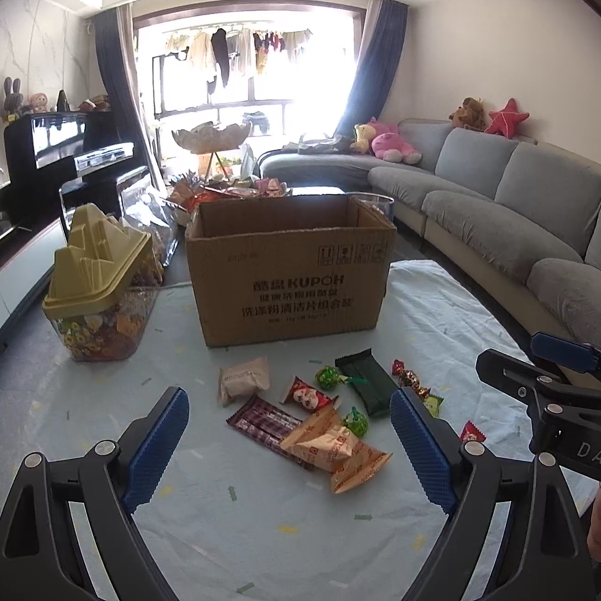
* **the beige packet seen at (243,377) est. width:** 0.03 metres.
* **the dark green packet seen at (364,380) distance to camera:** 0.30 metres.
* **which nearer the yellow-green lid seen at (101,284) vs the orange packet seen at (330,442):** The orange packet.
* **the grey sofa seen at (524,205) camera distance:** 1.07 metres.
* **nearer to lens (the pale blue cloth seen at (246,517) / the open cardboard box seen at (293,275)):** The pale blue cloth.
